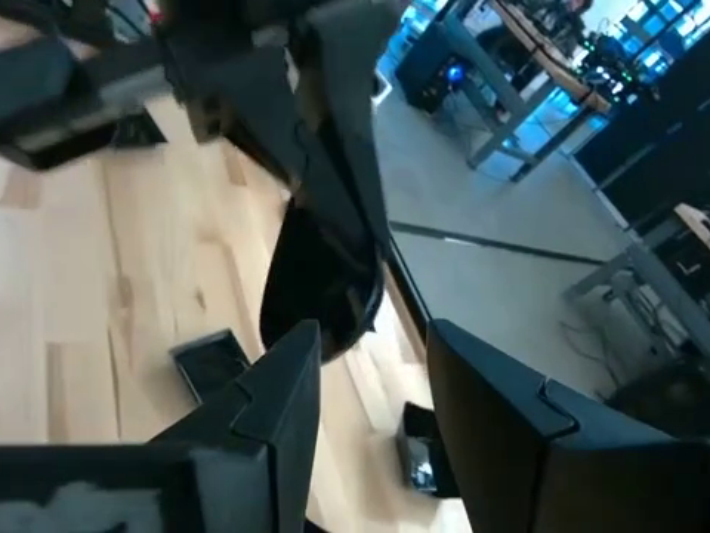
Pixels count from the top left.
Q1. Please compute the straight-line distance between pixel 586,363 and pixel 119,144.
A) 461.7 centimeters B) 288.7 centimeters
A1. B)

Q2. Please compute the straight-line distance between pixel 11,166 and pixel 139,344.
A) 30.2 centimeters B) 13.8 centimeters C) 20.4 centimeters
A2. C)

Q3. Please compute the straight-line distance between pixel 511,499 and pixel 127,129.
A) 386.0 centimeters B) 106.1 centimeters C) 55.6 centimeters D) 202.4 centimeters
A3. C)

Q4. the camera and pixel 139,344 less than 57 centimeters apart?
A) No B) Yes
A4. B)

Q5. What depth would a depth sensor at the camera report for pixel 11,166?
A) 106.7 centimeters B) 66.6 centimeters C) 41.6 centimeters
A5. C)

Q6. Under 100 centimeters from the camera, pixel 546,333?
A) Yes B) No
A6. B)

